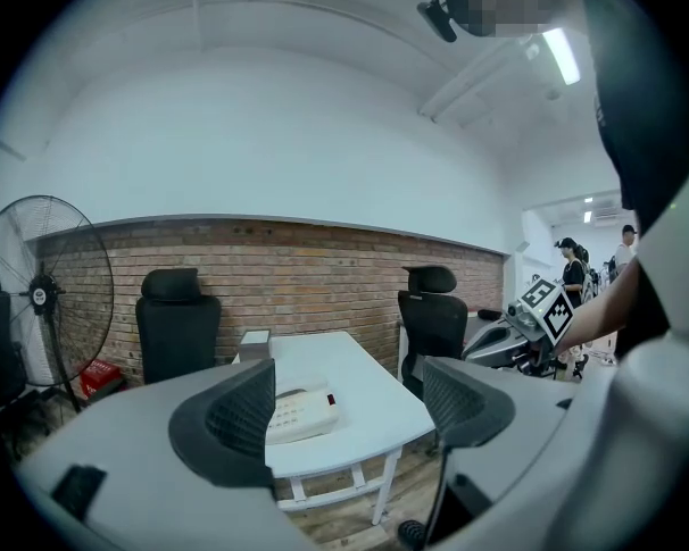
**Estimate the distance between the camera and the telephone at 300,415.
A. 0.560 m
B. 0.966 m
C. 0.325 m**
C. 0.325 m

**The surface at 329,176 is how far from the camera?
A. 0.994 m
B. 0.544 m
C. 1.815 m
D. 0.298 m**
A. 0.994 m

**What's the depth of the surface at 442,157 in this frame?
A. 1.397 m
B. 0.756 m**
A. 1.397 m

